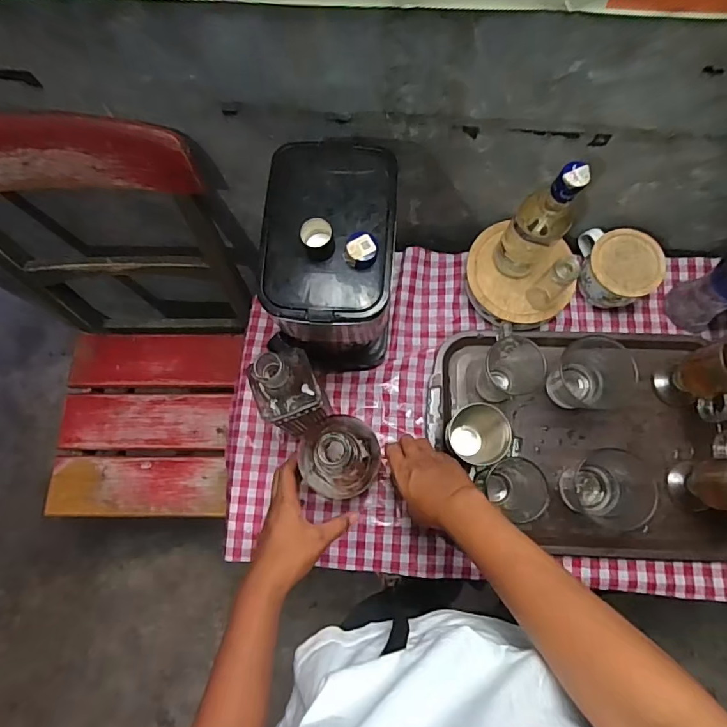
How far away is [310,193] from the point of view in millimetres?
496

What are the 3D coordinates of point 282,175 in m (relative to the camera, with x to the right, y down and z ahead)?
(-0.085, -0.197, 0.501)

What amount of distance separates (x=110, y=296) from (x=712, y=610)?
1.714 meters

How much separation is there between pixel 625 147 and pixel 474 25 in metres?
0.245

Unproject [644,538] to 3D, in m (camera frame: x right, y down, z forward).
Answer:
(0.369, 0.230, 0.628)

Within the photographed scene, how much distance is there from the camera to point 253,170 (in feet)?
2.102

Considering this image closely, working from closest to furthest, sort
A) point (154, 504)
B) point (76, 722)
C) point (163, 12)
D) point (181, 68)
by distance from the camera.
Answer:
point (163, 12) < point (181, 68) < point (154, 504) < point (76, 722)

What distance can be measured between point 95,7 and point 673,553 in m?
0.893

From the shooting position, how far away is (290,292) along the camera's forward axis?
47.1 cm

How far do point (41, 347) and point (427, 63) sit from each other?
1422 mm

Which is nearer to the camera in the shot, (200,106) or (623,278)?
(200,106)

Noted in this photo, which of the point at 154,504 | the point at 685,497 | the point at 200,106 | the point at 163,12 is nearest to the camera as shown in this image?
the point at 163,12

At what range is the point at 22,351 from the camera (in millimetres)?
1383

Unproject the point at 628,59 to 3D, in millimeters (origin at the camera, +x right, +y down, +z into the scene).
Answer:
(244, -280, 440)

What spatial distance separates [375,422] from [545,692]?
38.0 centimetres

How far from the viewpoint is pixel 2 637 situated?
1.237m

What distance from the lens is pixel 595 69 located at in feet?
1.487

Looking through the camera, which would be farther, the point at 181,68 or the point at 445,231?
the point at 445,231

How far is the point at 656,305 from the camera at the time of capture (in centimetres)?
71.2

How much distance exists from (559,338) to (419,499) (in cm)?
33.8

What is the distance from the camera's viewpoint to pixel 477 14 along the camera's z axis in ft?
1.352

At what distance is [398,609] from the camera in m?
0.796

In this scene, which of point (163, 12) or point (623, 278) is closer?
point (163, 12)
